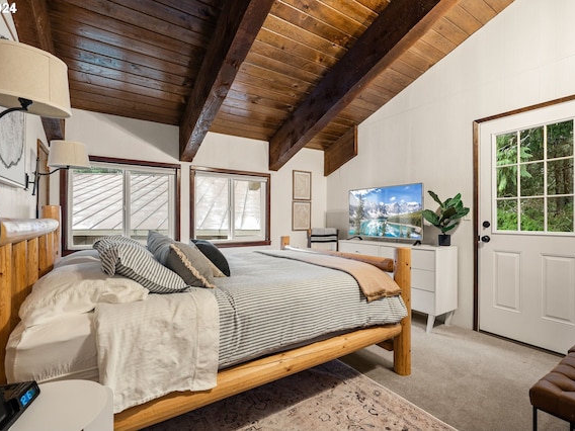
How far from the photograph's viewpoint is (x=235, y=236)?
4.34 m

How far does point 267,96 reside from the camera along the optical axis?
11.9ft

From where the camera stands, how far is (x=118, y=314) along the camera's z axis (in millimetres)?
1248

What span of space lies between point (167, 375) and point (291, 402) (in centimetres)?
94

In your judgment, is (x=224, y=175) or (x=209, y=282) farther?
(x=224, y=175)

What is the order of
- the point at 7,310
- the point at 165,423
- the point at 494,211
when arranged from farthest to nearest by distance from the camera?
the point at 494,211 → the point at 165,423 → the point at 7,310

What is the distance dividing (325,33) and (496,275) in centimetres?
292

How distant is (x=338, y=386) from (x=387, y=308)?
631 mm

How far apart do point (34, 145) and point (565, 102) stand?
4.41 metres

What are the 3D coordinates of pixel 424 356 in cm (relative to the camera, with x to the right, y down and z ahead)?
(115, 118, 250)

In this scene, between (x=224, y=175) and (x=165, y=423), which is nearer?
(x=165, y=423)

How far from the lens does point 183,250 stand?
5.83ft

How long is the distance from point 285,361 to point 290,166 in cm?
348

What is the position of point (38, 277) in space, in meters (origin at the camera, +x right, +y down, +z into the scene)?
(-1.47, 0.37, 1.82)

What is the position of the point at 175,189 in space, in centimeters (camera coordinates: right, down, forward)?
(-141, -33, 385)

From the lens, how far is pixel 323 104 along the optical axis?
3448mm

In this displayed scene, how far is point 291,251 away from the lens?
120 inches

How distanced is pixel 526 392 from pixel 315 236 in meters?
3.05

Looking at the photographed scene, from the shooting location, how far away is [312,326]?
5.64 ft

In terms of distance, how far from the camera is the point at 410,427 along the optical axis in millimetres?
1634

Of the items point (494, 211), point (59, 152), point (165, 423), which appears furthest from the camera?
point (494, 211)

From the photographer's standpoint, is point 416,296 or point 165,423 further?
point 416,296

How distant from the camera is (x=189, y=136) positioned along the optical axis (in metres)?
3.47
